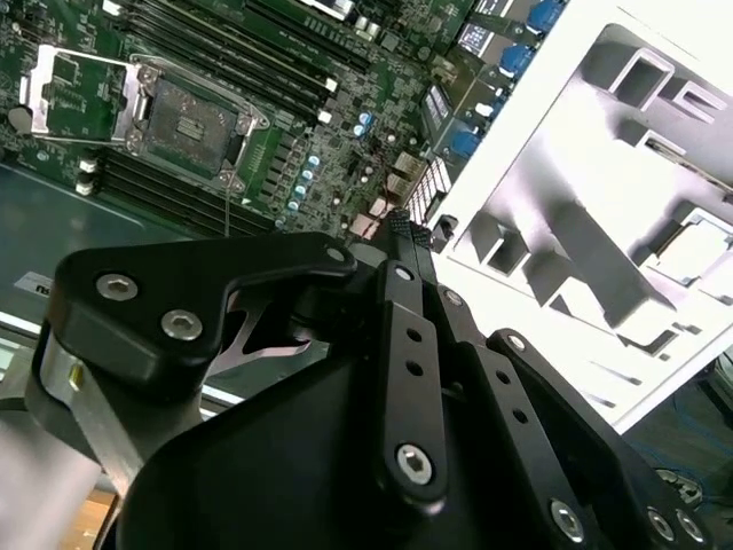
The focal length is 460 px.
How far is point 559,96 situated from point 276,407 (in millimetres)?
338

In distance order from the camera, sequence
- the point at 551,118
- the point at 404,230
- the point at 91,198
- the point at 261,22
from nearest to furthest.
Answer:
the point at 404,230 → the point at 261,22 → the point at 551,118 → the point at 91,198

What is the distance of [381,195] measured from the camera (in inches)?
13.32

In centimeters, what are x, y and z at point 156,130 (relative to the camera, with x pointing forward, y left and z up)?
(33.4, 15.4, 10.6)

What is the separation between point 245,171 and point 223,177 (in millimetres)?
17

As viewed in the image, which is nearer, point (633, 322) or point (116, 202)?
point (633, 322)

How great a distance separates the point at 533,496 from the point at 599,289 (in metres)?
0.269

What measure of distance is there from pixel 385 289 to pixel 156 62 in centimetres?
29.3

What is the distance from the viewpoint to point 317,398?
7.5 cm

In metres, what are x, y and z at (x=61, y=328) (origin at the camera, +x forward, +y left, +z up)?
(0.071, 0.048, -0.009)

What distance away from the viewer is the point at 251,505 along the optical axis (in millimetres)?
55

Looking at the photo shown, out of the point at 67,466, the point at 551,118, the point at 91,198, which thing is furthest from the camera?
the point at 67,466

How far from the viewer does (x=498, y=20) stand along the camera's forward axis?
0.222 m

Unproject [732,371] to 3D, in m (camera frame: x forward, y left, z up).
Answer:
(1.117, -0.915, -0.246)

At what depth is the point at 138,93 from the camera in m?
0.316

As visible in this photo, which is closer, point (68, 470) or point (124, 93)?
point (124, 93)

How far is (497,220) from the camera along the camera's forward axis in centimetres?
38.1

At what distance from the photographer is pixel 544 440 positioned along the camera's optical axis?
0.262 ft

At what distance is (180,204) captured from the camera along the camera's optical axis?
14.42 inches

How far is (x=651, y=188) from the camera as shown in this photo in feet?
1.190

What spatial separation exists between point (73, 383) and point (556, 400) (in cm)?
9.5

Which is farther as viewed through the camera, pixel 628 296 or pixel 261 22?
pixel 261 22

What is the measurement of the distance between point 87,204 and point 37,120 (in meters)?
0.086
